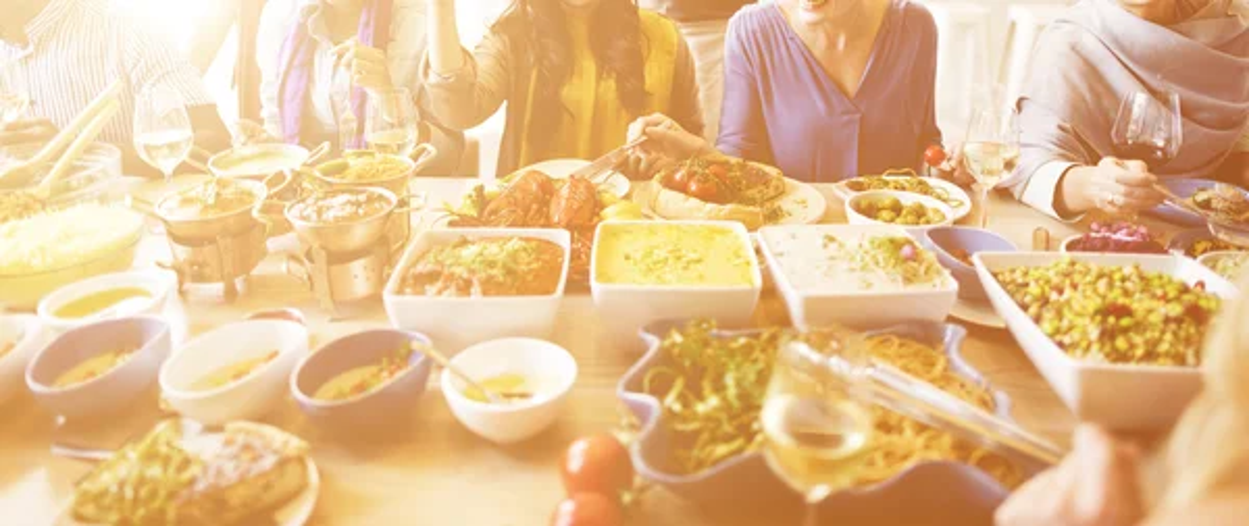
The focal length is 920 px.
Weighing the white serving bowl @ (1102, 379) against the yellow cheese dish @ (673, 256) for camera distance, the nearer is the white serving bowl.
Between the serving tongs @ (946, 412) and the metal pot @ (346, 229), the greater distance from the camera belongs to the metal pot.
